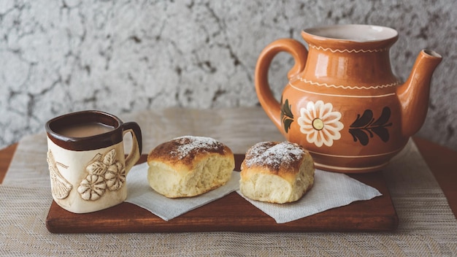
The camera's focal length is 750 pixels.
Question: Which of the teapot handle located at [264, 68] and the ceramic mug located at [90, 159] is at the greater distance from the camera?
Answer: teapot handle

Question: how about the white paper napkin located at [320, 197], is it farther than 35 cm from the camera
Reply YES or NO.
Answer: YES.

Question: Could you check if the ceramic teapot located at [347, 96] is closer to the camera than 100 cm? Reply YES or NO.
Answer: YES.

